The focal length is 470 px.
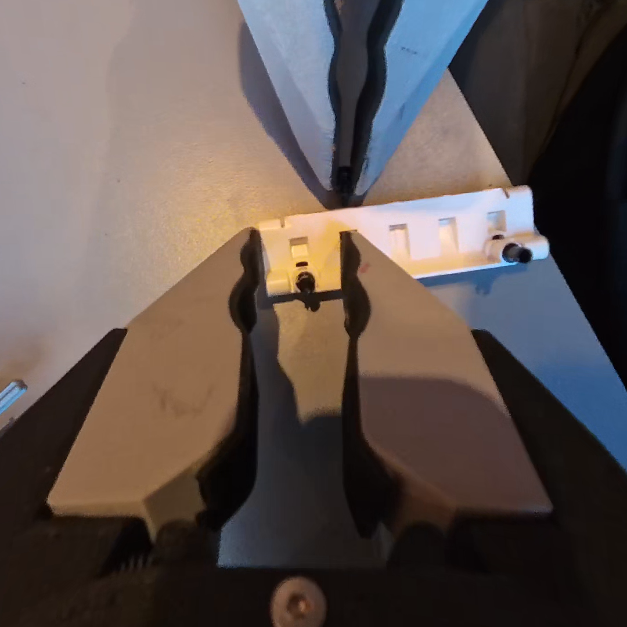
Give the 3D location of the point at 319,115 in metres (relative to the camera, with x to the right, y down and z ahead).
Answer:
(0.001, -0.052, 0.119)

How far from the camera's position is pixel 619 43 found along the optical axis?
0.748ft

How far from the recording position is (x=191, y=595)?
5.3 centimetres

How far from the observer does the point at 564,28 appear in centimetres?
26.3

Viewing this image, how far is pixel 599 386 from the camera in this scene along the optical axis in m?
0.156

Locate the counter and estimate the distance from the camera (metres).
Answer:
[18, 26], 0.155 metres

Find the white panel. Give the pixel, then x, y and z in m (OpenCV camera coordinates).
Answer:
(452, 237), at (0.045, -0.026, 0.152)

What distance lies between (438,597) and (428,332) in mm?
50

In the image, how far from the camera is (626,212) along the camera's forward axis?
18.3 centimetres

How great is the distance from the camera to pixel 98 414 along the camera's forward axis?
7.7 centimetres

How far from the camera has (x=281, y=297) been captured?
15.4 cm

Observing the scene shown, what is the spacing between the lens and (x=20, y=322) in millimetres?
149

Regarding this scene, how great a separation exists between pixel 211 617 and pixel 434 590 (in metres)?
0.024

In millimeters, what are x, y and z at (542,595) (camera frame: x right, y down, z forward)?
(26, 32, 58)
